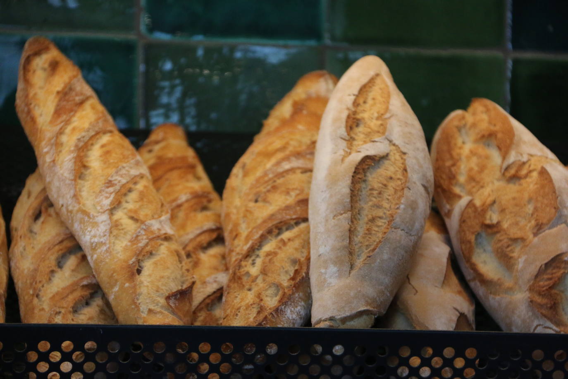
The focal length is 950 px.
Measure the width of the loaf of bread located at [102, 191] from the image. about 8.7 centimetres
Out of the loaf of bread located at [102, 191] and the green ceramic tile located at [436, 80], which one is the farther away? the green ceramic tile
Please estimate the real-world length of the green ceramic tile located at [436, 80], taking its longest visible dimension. about 21.1 centimetres
